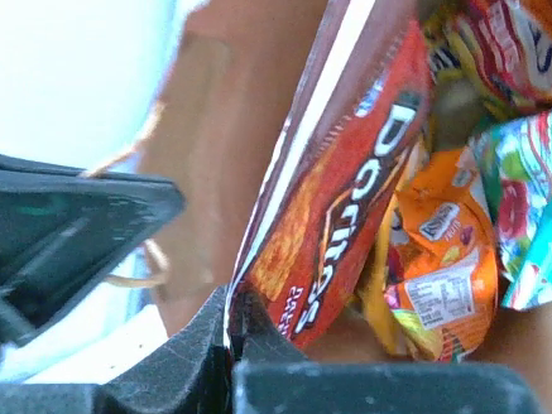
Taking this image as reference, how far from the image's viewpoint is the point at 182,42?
26.5 cm

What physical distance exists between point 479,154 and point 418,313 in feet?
0.437

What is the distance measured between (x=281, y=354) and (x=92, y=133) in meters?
0.617

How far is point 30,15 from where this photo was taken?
0.538 meters

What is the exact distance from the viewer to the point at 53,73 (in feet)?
1.894

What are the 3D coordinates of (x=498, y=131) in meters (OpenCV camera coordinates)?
(0.156, -0.052, 0.358)

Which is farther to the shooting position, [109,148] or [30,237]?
[109,148]

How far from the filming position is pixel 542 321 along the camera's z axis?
319 millimetres

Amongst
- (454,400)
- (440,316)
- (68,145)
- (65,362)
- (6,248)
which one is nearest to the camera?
(454,400)

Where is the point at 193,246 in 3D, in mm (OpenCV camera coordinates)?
(-51, 25, 308)

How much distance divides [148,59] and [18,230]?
0.533 metres

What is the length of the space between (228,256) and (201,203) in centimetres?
4.6

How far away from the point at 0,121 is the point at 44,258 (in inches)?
17.02

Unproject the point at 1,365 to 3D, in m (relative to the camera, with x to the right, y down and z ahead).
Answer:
(-0.101, 0.058, 0.175)

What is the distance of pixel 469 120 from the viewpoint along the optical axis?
1.405ft

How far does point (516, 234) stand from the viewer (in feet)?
1.096

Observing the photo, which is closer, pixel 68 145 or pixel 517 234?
pixel 517 234

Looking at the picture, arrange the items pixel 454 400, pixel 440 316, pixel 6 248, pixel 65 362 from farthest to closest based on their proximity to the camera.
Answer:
pixel 65 362, pixel 440 316, pixel 6 248, pixel 454 400

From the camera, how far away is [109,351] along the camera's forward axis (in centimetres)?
42.1

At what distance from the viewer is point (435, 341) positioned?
1.017 ft

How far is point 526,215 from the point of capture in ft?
1.081

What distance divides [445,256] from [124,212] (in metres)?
0.210
